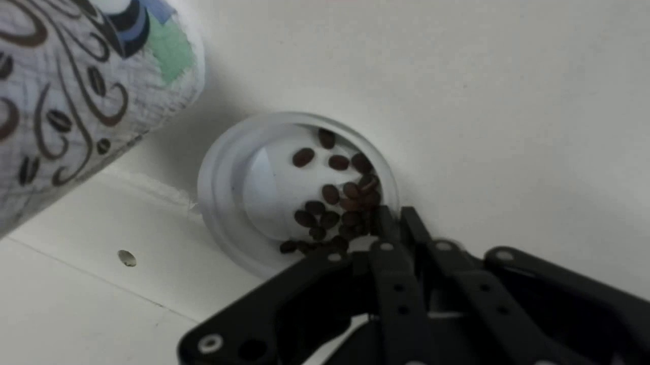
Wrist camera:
Judging by depth only, is pixel [334, 109] nearer to the viewer than the patterned cup located at [102, 102]? No
Taking depth into account, what's the distance between the patterned cup located at [102, 102] and pixel [106, 337] (mm)? Use a full sentence. Going straight from the patterned cup located at [102, 102] to pixel [106, 337] covers 199 mm.
When you look at this photo, can you tell me which of the two, pixel [135, 132] or pixel [584, 182], is positioned farther away from the camera that took it? Use a full sentence. Seen from the camera, of pixel [135, 132] and pixel [584, 182] the further one is pixel [584, 182].
From where this photo was taken, how far away is pixel [288, 253] (mm)? Use a full sentence. Pixel [288, 253] has a depth from the camera of 195 mm.
